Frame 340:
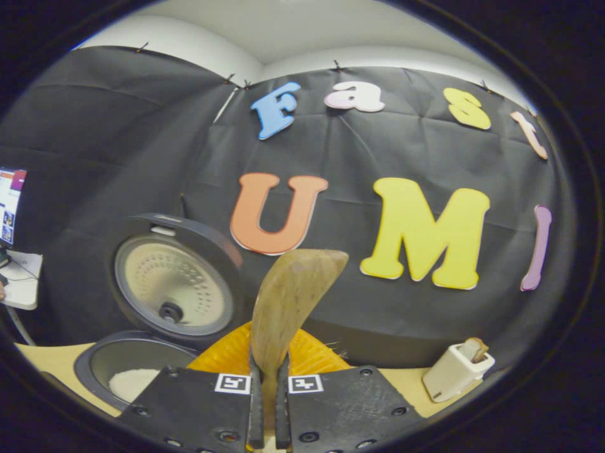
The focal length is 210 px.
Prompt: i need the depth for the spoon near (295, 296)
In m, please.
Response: 0.080 m

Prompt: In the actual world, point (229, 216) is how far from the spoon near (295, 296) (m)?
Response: 0.649 m

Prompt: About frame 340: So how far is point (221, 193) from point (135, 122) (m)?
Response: 0.724 m

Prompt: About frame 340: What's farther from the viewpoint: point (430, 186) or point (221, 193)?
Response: point (221, 193)

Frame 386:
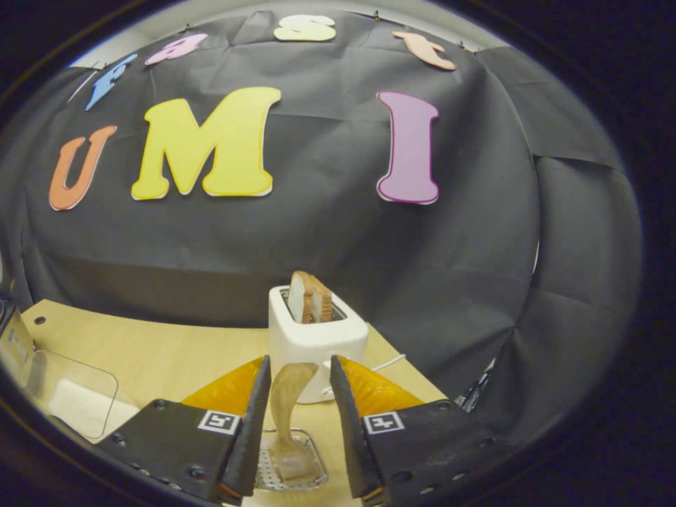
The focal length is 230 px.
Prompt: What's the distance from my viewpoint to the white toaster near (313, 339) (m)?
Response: 0.253 m

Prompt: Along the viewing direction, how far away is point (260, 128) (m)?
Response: 0.394 m

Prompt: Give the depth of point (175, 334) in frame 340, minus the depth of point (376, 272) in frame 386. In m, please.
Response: -0.274 m

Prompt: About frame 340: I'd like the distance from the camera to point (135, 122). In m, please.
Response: 0.670 m

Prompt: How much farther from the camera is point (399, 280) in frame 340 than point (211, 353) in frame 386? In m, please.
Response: 0.098 m

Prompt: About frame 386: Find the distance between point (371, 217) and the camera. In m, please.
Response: 0.463 m

